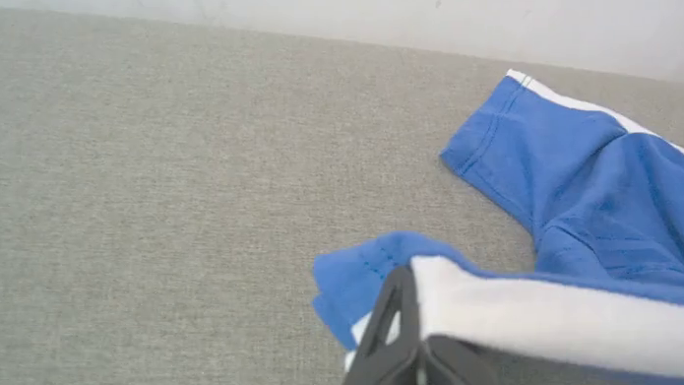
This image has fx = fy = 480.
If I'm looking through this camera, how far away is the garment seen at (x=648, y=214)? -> Roughly 10 inches.
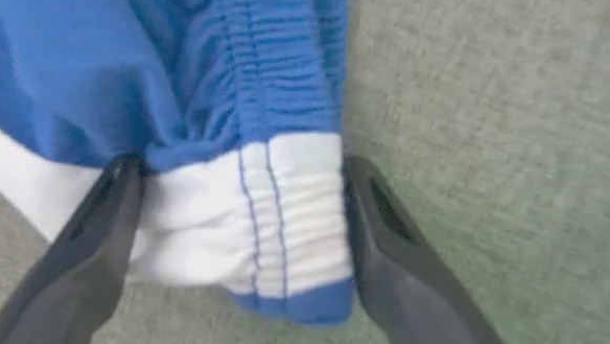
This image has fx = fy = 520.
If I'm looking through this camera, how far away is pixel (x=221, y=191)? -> Roughly 4 inches.
